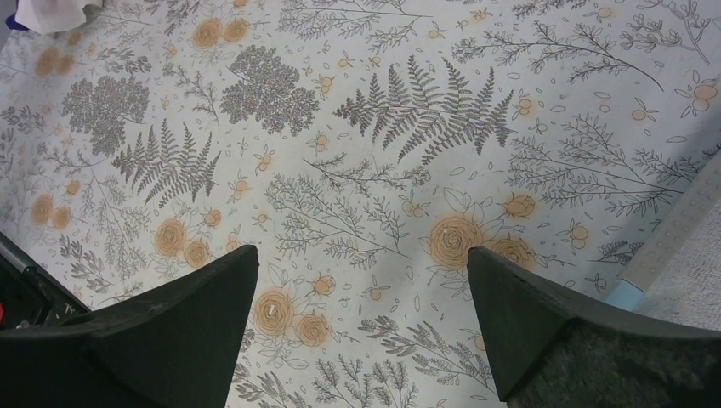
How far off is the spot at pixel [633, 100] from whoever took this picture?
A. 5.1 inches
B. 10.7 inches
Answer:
B
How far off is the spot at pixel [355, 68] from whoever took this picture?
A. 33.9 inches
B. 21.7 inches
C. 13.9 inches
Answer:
C
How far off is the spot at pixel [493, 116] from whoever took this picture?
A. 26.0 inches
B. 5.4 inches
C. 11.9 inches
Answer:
C
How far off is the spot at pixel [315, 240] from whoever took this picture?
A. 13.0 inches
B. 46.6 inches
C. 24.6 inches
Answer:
A
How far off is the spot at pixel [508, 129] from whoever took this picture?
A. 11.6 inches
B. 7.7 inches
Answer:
A
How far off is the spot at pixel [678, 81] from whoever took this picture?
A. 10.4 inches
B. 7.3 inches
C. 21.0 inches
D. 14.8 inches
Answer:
A
